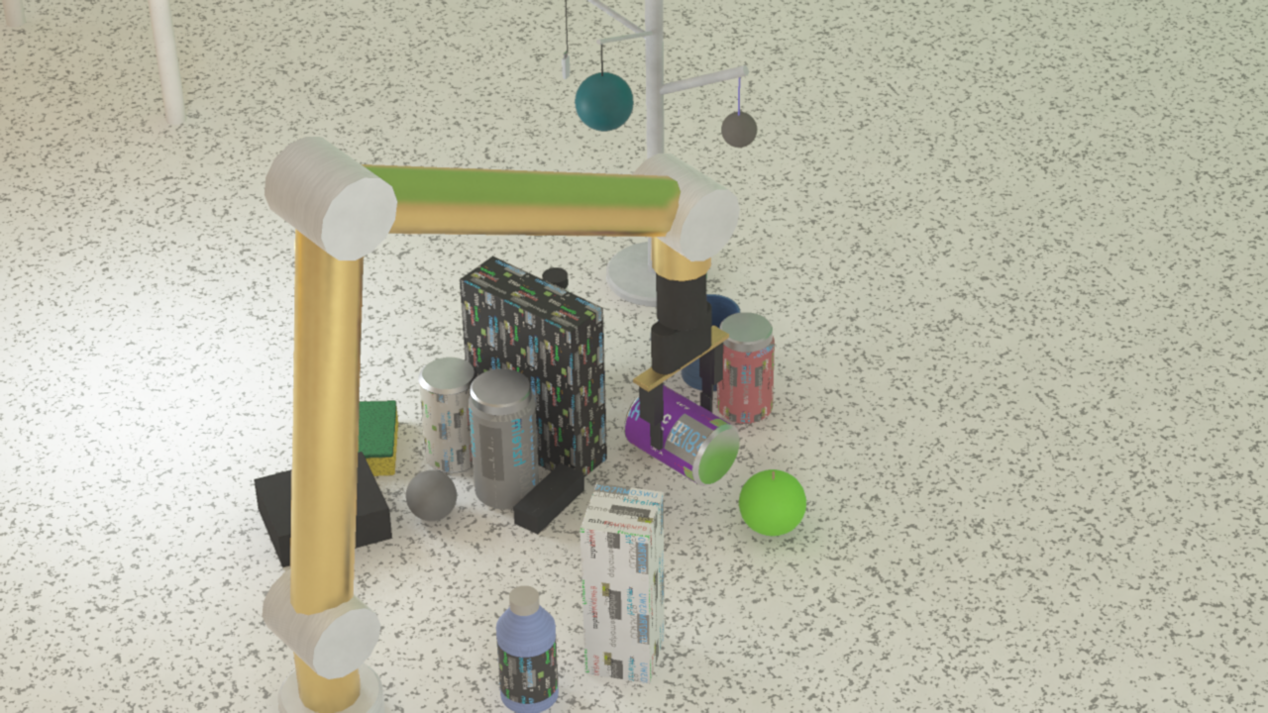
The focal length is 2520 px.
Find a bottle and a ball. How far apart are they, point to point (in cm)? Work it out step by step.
Bottle: pixel (527, 654), depth ≈ 250.8 cm
Ball: pixel (604, 101), depth ≈ 279.6 cm
Offset across the image ≈ 58.5 cm
Depth offset = 279.6 − 250.8 = 28.8 cm
Straight-line distance = √(offset across the image² + depth offset²) = √(58.5² + 28.8²) = 65.2 cm
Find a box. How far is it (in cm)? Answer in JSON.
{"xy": [545, 354], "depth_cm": 275.2}
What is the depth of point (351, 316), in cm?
226.2
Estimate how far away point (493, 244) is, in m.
3.21
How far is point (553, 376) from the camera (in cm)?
276.4
